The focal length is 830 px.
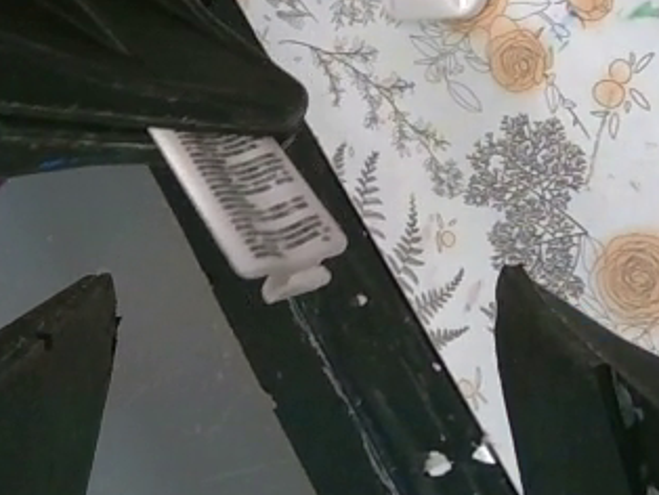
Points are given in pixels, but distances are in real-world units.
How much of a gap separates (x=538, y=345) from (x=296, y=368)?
357mm

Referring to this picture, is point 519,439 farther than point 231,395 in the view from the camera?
No

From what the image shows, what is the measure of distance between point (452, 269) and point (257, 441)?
18.4 cm

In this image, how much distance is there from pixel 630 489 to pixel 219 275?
0.42 metres

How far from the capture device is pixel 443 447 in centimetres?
42.5

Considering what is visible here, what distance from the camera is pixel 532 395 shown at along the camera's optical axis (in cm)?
12.5

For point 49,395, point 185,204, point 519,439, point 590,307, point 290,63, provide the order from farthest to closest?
point 185,204 > point 290,63 > point 590,307 > point 519,439 > point 49,395

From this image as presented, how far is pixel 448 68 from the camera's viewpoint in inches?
14.81

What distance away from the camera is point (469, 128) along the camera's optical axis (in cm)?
37.7

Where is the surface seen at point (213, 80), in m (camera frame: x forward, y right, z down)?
(0.159, -0.023, -0.033)

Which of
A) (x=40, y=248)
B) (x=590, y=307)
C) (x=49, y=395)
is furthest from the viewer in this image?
(x=40, y=248)

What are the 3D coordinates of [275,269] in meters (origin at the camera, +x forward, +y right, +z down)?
(0.146, -0.009, 0.004)

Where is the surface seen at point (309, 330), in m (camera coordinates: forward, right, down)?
(0.461, -0.011, 0.045)

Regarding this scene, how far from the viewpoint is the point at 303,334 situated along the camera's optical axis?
463 mm

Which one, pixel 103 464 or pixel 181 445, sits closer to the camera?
pixel 181 445

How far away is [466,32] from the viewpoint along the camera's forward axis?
366 millimetres

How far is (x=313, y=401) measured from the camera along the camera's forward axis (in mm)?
467

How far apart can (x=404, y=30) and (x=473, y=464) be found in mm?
214

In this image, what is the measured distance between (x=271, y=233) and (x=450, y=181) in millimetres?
249

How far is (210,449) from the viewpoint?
0.54 metres

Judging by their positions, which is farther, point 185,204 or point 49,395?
point 185,204

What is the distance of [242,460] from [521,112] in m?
0.28

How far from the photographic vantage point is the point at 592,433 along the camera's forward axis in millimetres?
99
